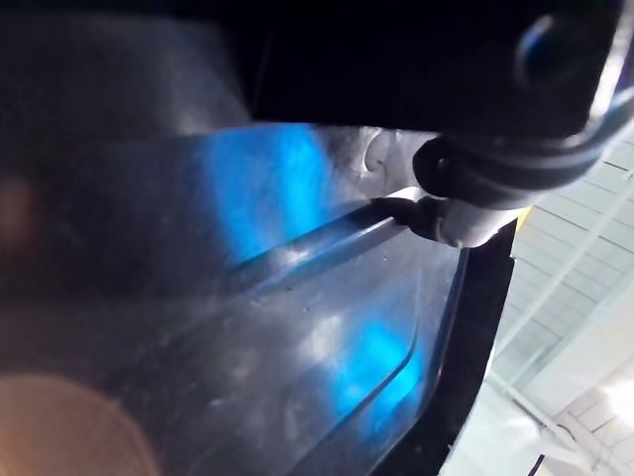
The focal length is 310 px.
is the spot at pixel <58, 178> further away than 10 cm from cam no
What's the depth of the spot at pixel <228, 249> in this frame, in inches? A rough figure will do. Its depth is about 3 in.
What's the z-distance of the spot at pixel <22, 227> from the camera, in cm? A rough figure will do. Around 6 cm.
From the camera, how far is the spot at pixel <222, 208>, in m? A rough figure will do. 0.08 m.
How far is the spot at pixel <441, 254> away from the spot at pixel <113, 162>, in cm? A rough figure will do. Looks like 15 cm.
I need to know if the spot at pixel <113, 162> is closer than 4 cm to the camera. no
